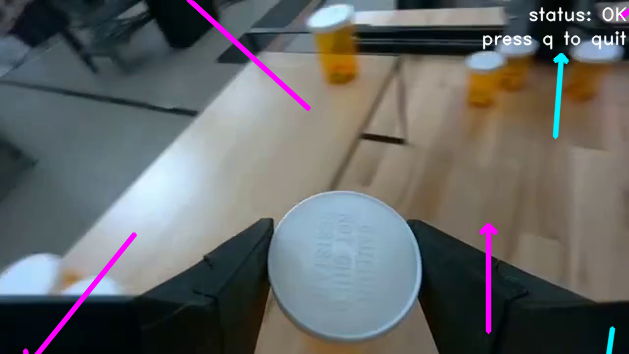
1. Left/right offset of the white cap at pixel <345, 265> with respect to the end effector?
Left 2mm
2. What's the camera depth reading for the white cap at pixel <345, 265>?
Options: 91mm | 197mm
91mm
